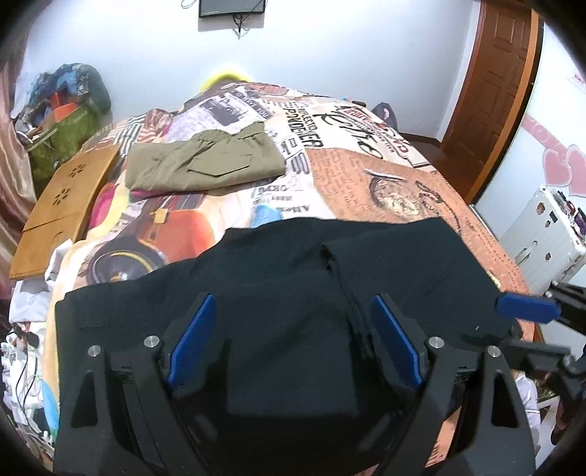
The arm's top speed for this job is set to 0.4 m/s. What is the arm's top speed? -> The arm's top speed is 0.4 m/s.
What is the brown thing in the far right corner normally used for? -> It is a door, used to enter or leave the room and close it off.
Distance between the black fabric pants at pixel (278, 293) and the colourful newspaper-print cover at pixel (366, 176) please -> 29.2 cm
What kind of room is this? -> A bedroom
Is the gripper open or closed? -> Open
